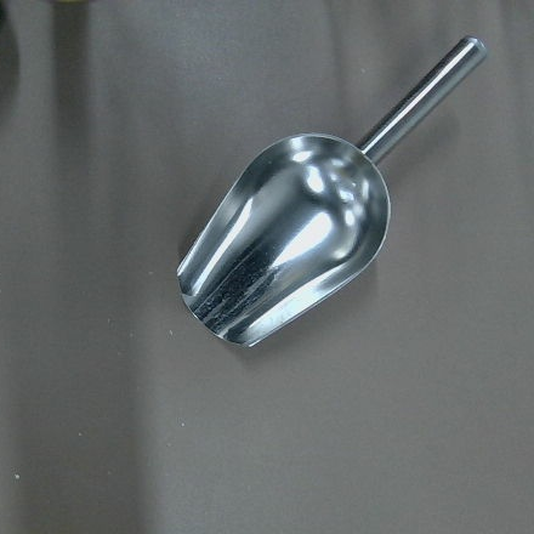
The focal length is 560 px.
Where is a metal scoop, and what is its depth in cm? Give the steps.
Location: (297, 227)
Endpoints: (207, 327), (469, 36)
Span in the image = sqrt((469 - 207)^2 + (327 - 36)^2) = 392 px
Real span ≈ 23.9 cm
Distance from the camera = focal length * real span / span in the image = 560 * 23.9 / 392 = 34.1 cm
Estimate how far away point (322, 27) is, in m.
0.39
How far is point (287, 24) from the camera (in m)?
0.39
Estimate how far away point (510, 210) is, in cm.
38.4
